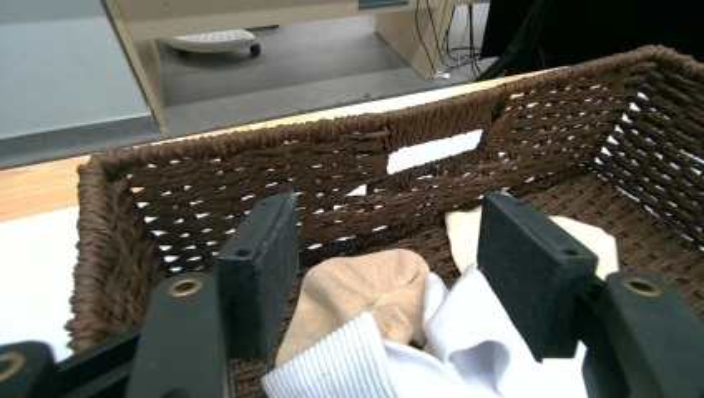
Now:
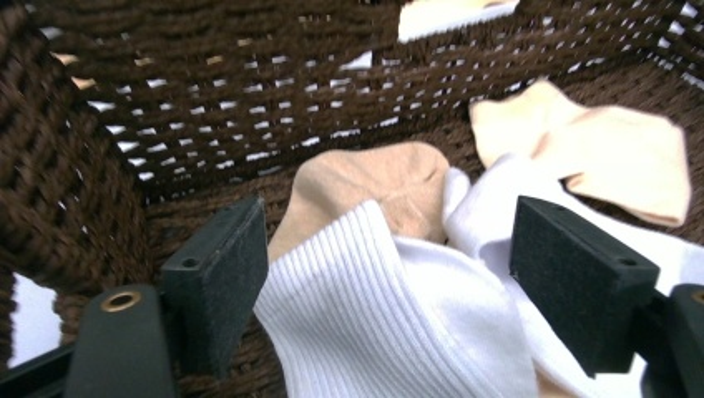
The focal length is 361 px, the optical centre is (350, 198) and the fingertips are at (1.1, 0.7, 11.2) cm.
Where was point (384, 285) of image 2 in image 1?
[377, 385]
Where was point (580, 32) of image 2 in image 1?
[530, 159]
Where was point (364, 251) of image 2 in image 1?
[362, 354]
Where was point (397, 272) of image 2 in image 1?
[387, 374]
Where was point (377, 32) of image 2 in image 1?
[371, 172]
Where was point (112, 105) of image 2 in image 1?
[166, 232]
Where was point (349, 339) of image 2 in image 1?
out of view
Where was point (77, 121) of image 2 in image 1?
[143, 248]
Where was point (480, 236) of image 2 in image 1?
[449, 346]
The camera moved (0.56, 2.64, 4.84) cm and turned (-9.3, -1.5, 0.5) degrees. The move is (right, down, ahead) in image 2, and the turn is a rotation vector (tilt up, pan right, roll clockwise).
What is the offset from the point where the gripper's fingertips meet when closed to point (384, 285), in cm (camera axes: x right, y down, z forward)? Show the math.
In image 1: (377, 385)
Lens distortion: small, but the parallax is too slight for a reliable depth
Estimated depth: about 11.8 cm
Right of the camera = (x - centre x) * depth / focal length = (384 - 350) * 11.8 / 361 = 1.1 cm
Down from the camera = (y - centre y) * depth / focal length = (285 - 198) * 11.8 / 361 = 2.8 cm
From the fingertips = (right, down, depth) - fingertips = (1.1, 2.8, 11.8) - (1.1, 0.7, 11.2) = (0.0, 2.1, 0.6) cm
Is that point where the fingertips would close? no
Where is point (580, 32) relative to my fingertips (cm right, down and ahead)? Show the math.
In image 1: (530, 159)
Lens distortion: small
Without the rotation = (530, 159) rotated by (9.3, 1.5, -0.5) degrees = (547, 95)
Shift in y = 95 - 32 = 63 px
Pixels from centre = 95 - 198 = -103 px
Depth = (focal length * move down - pixels from centre * move ahead) / shift = (361 * 2.64 - (-103) * 4.84) / 63 = (953.04 - (-498.52)) / 63 = 1451.56 / 63 = 23.0 cm
Right of the camera: about 14.8 cm
Down from the camera: about -10.7 cm
From the fingertips = (right, down, depth) - fingertips = (14.8, -10.7, 23.0) - (1.1, 0.7, 11.2) = (13.7, -11.4, 11.8) cm
Is that point where the fingertips would close? no
